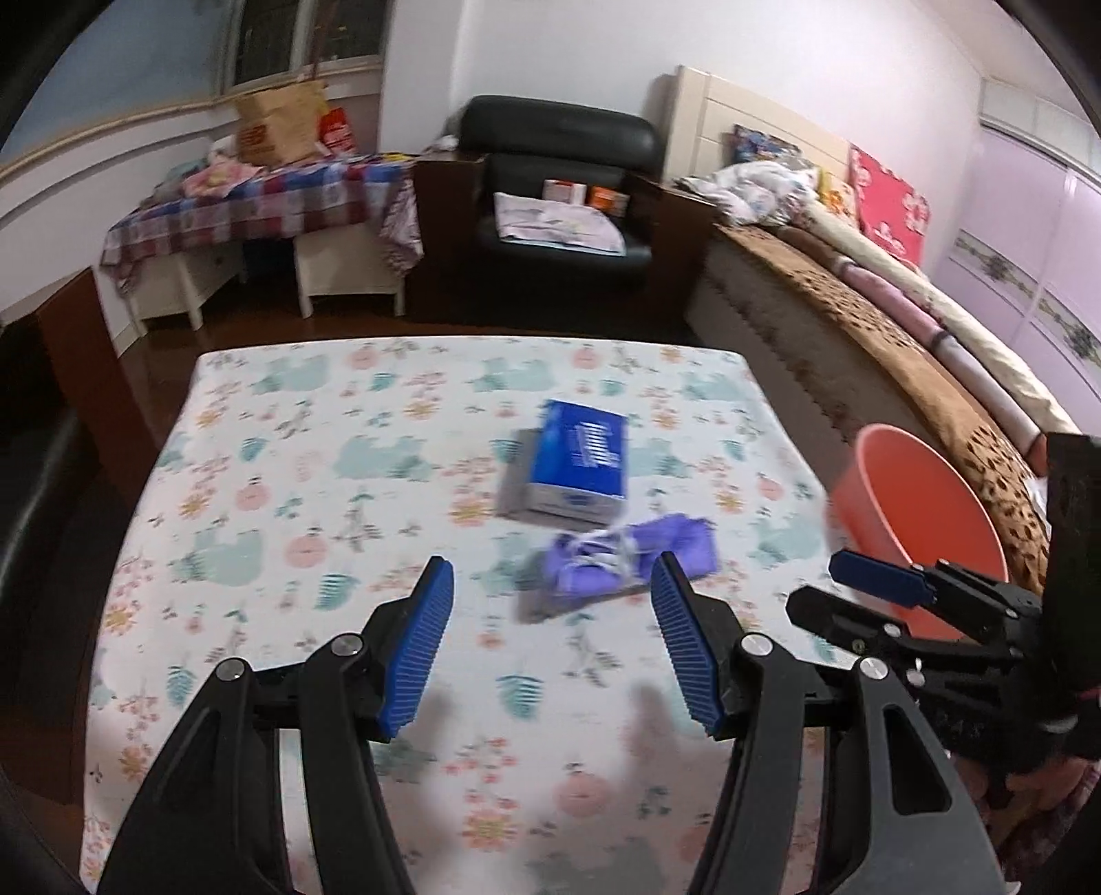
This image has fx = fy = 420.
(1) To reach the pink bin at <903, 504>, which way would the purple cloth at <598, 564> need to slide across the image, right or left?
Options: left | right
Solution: right
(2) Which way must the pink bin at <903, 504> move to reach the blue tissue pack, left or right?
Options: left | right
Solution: left
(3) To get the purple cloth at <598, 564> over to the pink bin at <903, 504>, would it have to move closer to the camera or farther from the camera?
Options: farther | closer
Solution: farther
